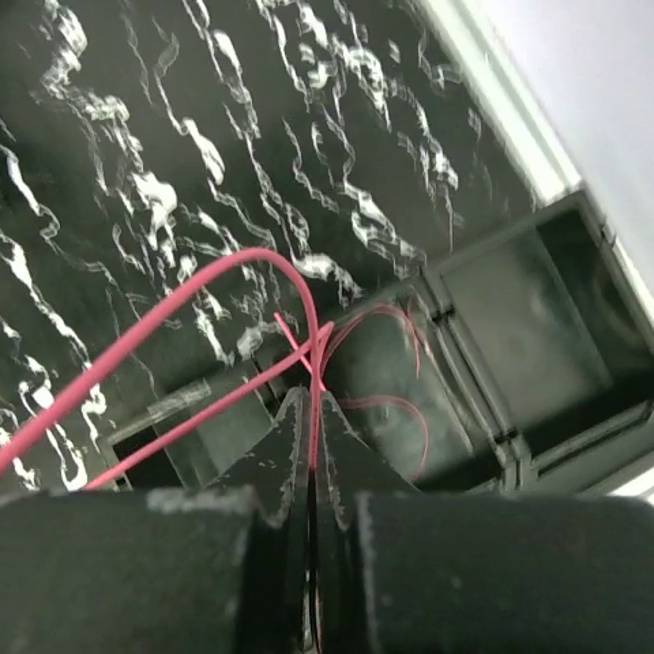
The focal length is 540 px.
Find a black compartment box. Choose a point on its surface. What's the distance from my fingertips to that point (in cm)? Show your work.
Where the fingertips would meet: at (311, 402), depth ~ 14.9 cm
Black compartment box: at (544, 314), depth ~ 42.1 cm
Forward = object depth - fingertip depth = 42.1 - 14.9 = 27.2 cm
Right of the fingertips ~ 18.1 cm
Down from the fingertips ~ -3.4 cm
Total distance = sqrt(forward**2 + right**2 + down**2) = sqrt(27.2**2 + 18.1**2 + (-3.4)**2) = 32.8 cm
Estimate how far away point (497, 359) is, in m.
0.422
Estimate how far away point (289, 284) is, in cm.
42.5
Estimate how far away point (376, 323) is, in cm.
42.3
